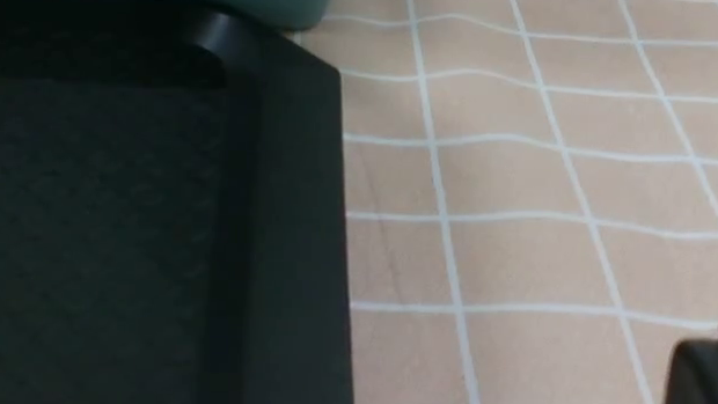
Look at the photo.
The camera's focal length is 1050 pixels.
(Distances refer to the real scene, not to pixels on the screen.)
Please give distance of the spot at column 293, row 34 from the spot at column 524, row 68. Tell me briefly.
About 9.3 cm, straight-line.
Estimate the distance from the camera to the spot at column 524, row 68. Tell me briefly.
I'd estimate 41.4 cm.
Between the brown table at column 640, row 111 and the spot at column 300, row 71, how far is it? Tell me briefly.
Straight line: 13.9 cm.
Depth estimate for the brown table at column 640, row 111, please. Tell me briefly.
It's 40.3 cm away.
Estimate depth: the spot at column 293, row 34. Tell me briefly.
Roughly 41.3 cm from the viewpoint.
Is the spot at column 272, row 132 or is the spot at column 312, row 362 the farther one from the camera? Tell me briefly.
I'd go with the spot at column 272, row 132.
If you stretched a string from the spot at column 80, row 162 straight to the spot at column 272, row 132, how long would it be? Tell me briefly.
They're about 6.5 cm apart.
